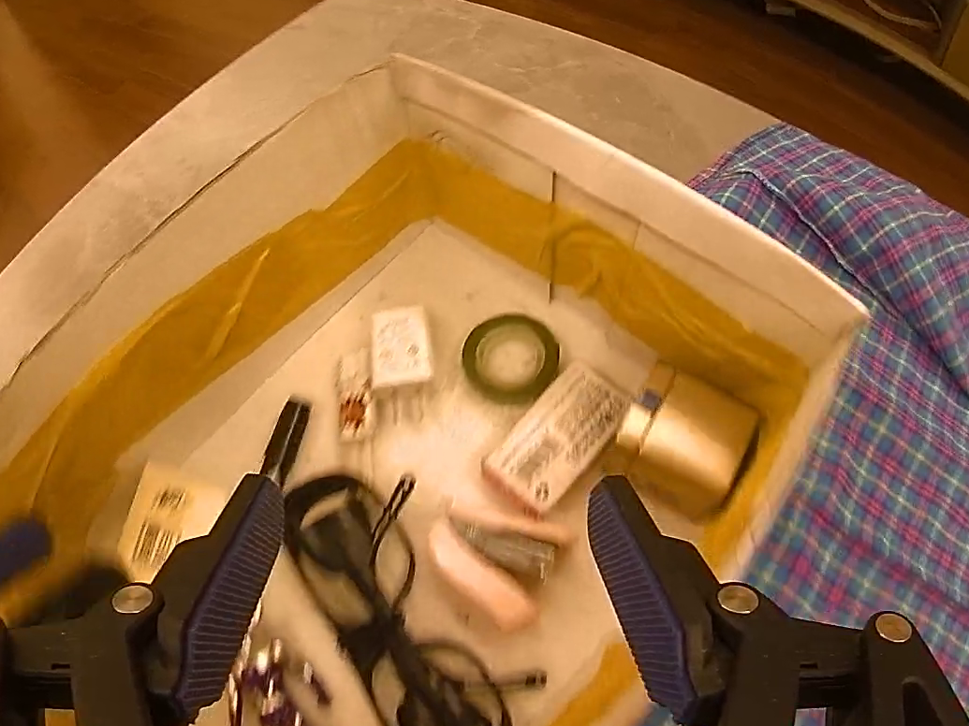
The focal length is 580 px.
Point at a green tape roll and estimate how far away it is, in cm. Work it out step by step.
Pixel: (512, 355)
Edge pixels: (479, 392), (541, 323)
Size in pixels = √((541 − 479)² + (392 − 323)²) = 93 px
Actual size ≈ 4.8 cm
Distance = focal length × actual size ÷ size in pixels = 580 × 4.8 ÷ 93 = 29.9 cm
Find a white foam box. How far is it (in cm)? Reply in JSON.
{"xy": [701, 210], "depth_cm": 17.4}
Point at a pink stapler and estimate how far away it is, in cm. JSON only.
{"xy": [489, 567], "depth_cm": 21.9}
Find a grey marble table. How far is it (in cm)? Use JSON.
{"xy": [285, 75], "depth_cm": 45.6}
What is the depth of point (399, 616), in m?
0.232
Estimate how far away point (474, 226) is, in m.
0.299
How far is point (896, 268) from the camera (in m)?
0.252
